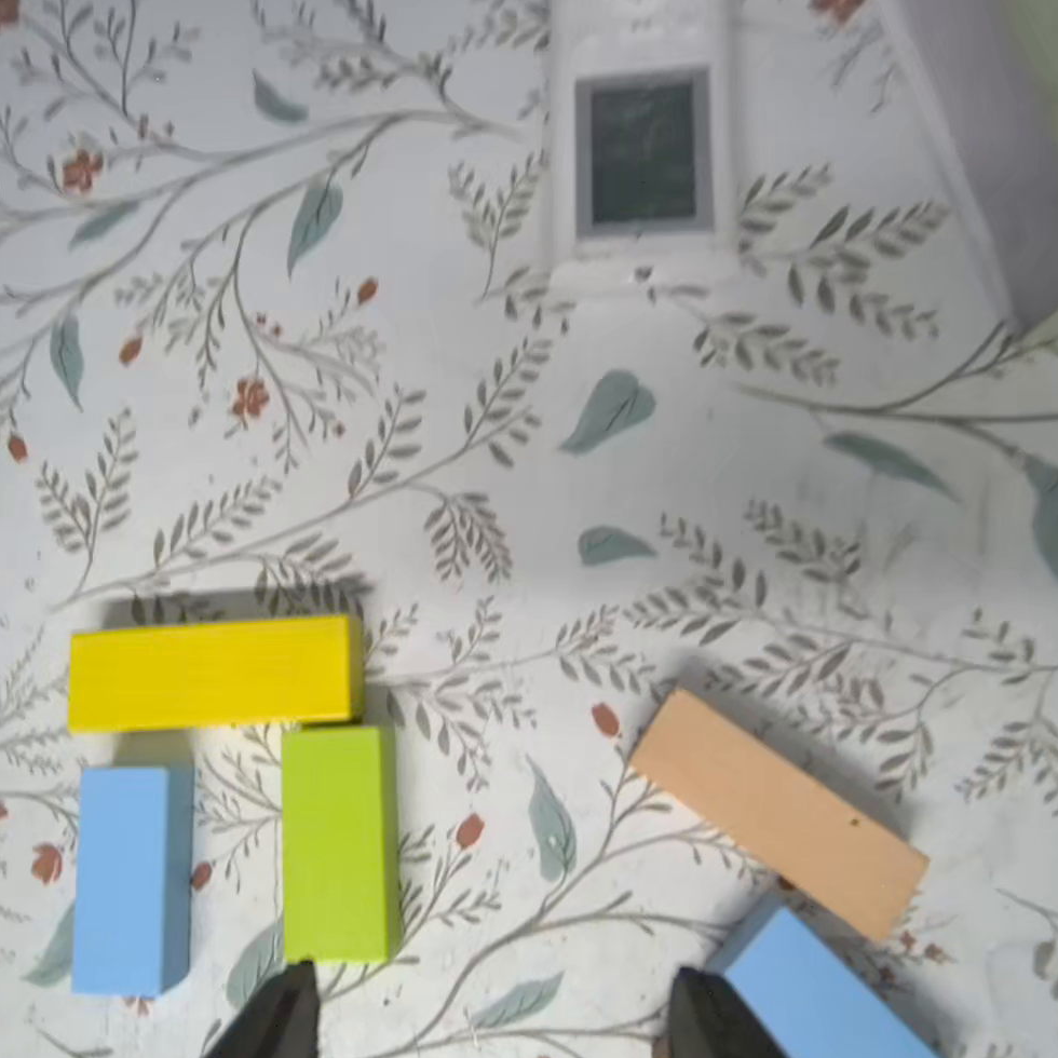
Input: Between the green block seen at (x=342, y=845) and the tan block seen at (x=777, y=810), which has the smaller pixel column number, counting from the image's left edge: the green block seen at (x=342, y=845) or the tan block seen at (x=777, y=810)?
Output: the green block
Input: Moving the center of a region of interest from the loose blue block seen at (x=843, y=1045) over to the yellow crosspiece, is the horizontal move to the right or left?
Output: left
Input: Ranking the objects by how close they appear to the image's bottom edge, closest first, does the yellow crosspiece rank above the loose blue block seen at (x=843, y=1045)?
Output: no
Input: If the loose blue block seen at (x=843, y=1045) and the yellow crosspiece are sorted by x with reverse=False, which ends up last, the loose blue block seen at (x=843, y=1045) or the yellow crosspiece?
Output: the loose blue block
Input: Would sliding the tan block seen at (x=777, y=810) a little leftward in the image bring it nearer to the green block seen at (x=342, y=845)?
Output: yes
